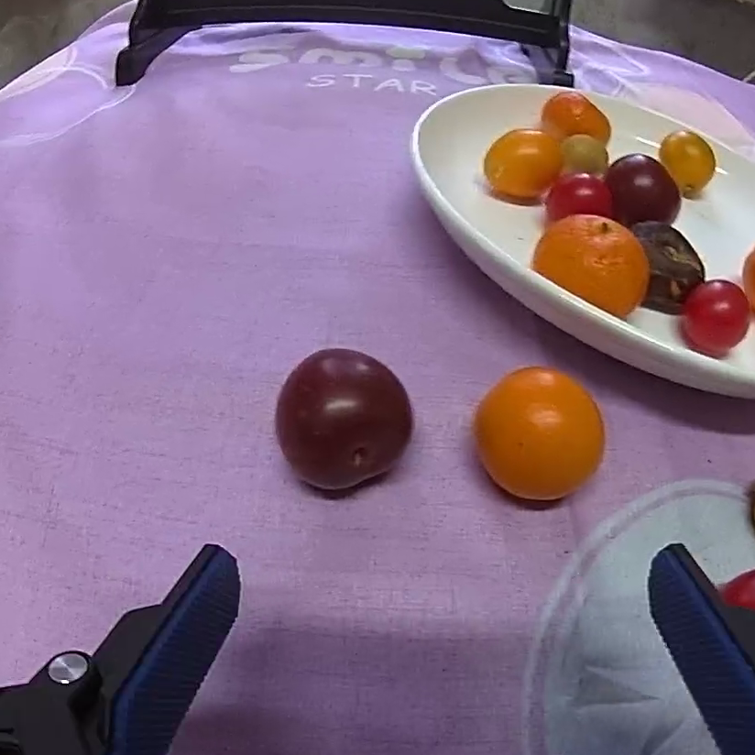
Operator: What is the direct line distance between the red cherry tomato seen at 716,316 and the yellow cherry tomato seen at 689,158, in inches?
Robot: Around 6.0 in.
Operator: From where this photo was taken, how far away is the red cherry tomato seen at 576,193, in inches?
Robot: Around 9.0 in.
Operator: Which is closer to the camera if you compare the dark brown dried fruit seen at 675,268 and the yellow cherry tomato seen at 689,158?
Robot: The dark brown dried fruit.
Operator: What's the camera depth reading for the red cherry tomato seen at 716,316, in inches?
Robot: Around 7.7 in.
